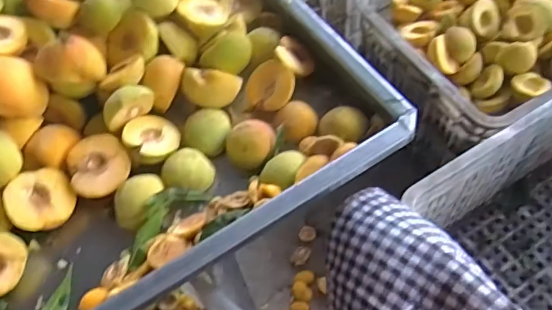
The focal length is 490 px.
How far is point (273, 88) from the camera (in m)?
0.586
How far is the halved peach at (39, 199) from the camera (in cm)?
53.8
